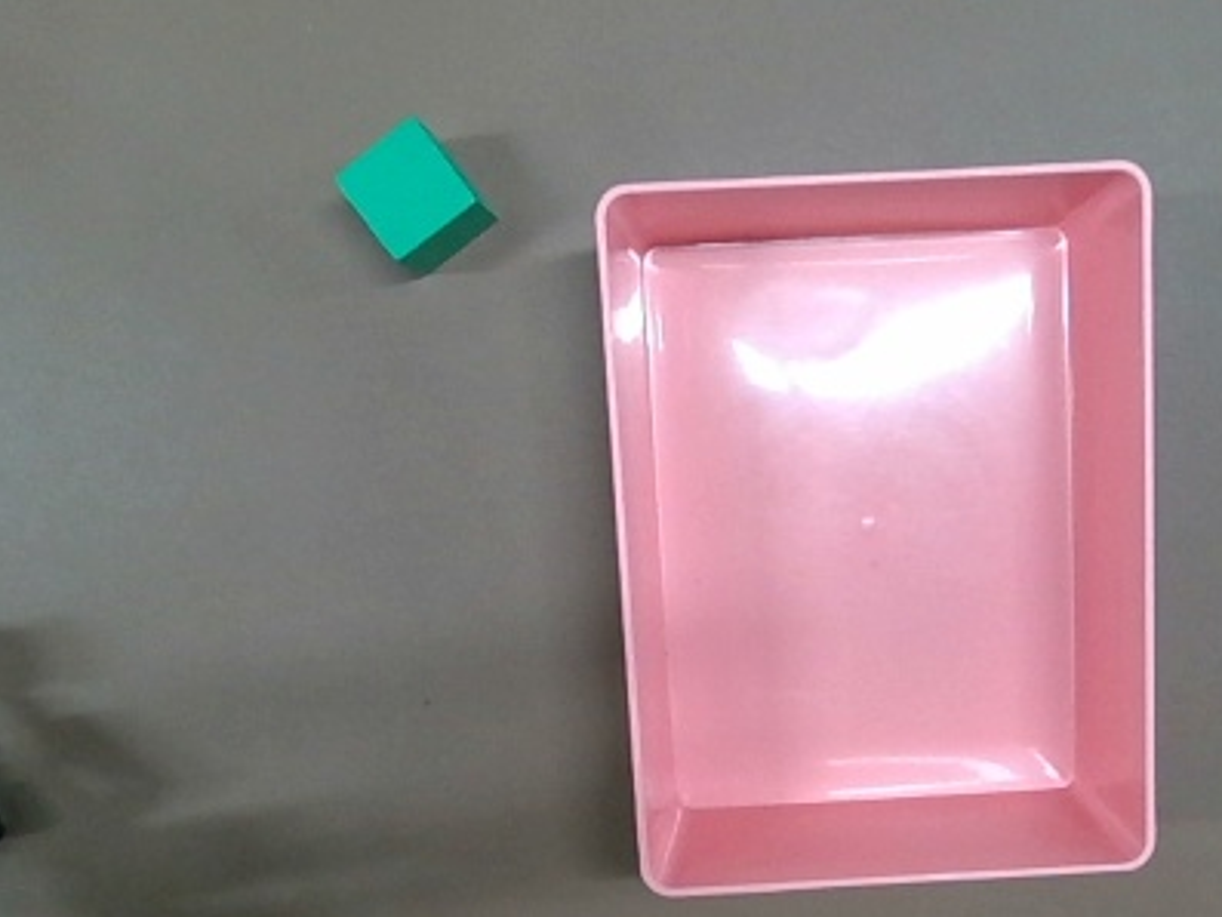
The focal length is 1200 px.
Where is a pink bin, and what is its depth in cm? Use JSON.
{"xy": [881, 376], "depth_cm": 61.9}
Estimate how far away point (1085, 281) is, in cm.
59.3
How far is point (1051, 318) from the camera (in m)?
0.615
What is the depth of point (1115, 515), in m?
0.580
